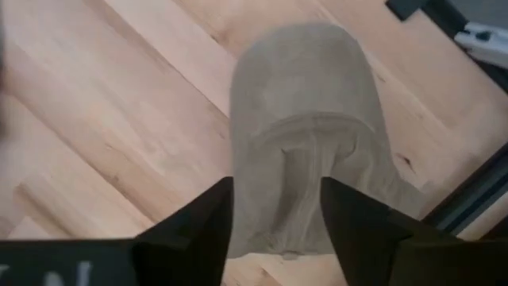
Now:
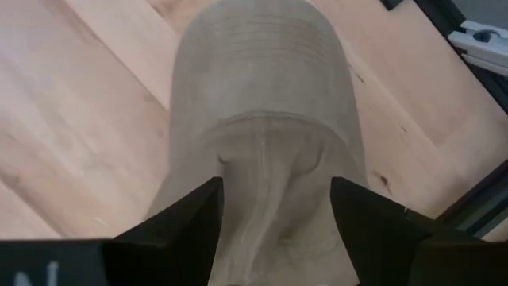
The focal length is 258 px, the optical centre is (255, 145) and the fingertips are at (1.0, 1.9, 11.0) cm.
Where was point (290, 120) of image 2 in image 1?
[331, 118]
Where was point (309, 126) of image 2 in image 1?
[345, 122]
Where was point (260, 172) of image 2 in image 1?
[311, 159]
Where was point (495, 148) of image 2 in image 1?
[503, 128]
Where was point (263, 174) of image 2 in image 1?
[313, 160]
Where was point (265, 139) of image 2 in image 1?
[314, 133]
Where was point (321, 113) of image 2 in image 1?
[355, 110]
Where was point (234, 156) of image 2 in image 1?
[292, 147]
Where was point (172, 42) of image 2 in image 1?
[228, 63]
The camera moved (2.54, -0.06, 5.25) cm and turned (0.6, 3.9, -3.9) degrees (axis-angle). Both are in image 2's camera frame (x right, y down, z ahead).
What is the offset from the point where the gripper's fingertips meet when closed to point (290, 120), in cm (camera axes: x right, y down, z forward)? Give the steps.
Same point in image 1: (331, 118)
Lens distortion: small
Corrected for the turn = (331, 118) rotated by (-0.6, -3.9, 3.9) degrees = (314, 126)
Shift in x = 314 − 290 = 24 px
Pixels from centre = 314 − 255 = 59 px
Depth = (focal length × move right − pixels from centre × move ahead) / shift = (258 × 2.54 − 59 × 5.25) / 24 = (655.32 − 309.75) / 24 = 345.57 / 24 = 14.4 cm
Right of the camera = (x − centre x) × depth / focal length = (290 − 255) × 14.4 / 258 = 2.0 cm
Down from the camera = (y − centre y) × depth / focal length = (120 − 145) × 14.4 / 258 = -1.4 cm
Offset = (right, down, depth) − fingertips = (2.0, -1.4, 14.4) − (1.0, 1.9, 11.0) = (1.0, -3.3, 3.4) cm
Between the fingers? no
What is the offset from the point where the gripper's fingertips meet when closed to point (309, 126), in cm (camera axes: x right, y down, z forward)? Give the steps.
Same point in image 1: (345, 122)
Lens distortion: small
Corrected for the turn = (345, 122) rotated by (-0.6, -3.9, 3.9) degrees = (327, 131)
Shift in x = 327 − 309 = 18 px
Pixels from centre = 327 − 255 = 72 px
Depth = (focal length × move right − pixels from centre × move ahead) / shift = (258 × 2.54 − 72 × 5.25) / 18 = (655.32 − 378) / 18 = 277.32 / 18 = 15.4 cm
Right of the camera = (x − centre x) × depth / focal length = (309 − 255) × 15.4 / 258 = 3.2 cm
Down from the camera = (y − centre y) × depth / focal length = (126 − 145) × 15.4 / 258 = -1.1 cm
Offset = (right, down, depth) − fingertips = (3.2, -1.1, 15.4) − (1.0, 1.9, 11.0) = (2.2, -3.0, 4.4) cm
Between the fingers? no
